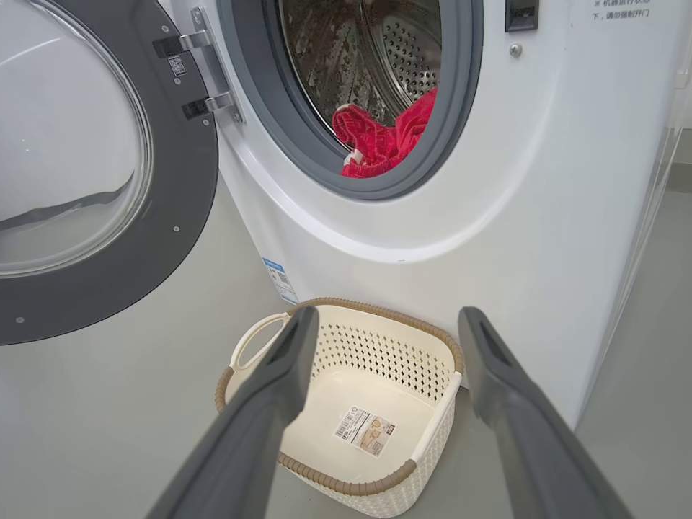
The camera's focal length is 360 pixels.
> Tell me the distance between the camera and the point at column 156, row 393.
roughly 64.2 centimetres
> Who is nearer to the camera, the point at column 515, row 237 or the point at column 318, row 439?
the point at column 515, row 237
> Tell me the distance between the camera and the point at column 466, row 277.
roughly 36.1 centimetres
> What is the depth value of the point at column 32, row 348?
roughly 85.3 centimetres
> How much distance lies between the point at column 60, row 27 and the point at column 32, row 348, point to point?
roughly 79.1 centimetres
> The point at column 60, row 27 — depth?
roughly 36.0 centimetres
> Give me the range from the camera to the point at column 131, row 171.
roughly 45.1 centimetres
